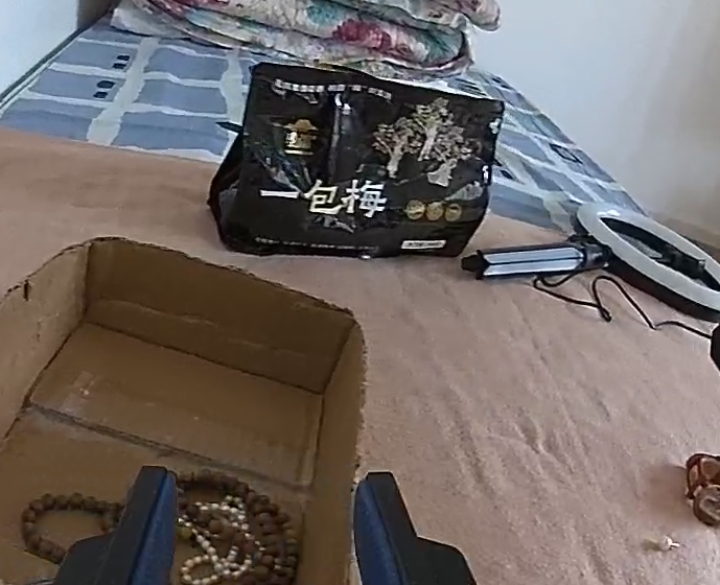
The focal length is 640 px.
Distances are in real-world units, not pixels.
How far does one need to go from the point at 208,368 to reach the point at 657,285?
1.760 ft

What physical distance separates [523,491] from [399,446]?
0.08m

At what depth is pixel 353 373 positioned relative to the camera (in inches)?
12.80

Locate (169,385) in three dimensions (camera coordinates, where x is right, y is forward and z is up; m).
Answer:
(-0.105, 0.346, -0.052)

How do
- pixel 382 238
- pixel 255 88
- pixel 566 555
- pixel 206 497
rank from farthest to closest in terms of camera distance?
pixel 382 238 > pixel 255 88 > pixel 566 555 > pixel 206 497

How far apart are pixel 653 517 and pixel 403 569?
373 millimetres

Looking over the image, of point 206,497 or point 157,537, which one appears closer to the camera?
point 157,537

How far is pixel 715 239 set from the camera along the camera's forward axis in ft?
7.18

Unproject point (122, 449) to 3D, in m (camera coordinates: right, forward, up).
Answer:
(-0.117, 0.299, -0.078)

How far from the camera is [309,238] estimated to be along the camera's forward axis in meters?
0.52

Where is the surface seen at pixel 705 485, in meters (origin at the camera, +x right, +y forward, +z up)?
(0.254, 0.402, -0.132)

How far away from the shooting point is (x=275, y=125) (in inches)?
18.42

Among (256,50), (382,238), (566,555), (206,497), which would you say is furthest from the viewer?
(256,50)

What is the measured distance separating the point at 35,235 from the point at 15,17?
1.509 feet

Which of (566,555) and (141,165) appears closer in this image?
(566,555)

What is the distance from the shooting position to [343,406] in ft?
1.05

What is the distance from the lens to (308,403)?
0.37m

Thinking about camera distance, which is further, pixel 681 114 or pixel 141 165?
pixel 681 114

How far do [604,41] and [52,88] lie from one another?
158.3cm

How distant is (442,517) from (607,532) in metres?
0.12

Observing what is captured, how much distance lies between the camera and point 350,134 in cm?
50.0

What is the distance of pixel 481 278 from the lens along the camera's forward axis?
0.58 meters

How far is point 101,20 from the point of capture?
111.7cm
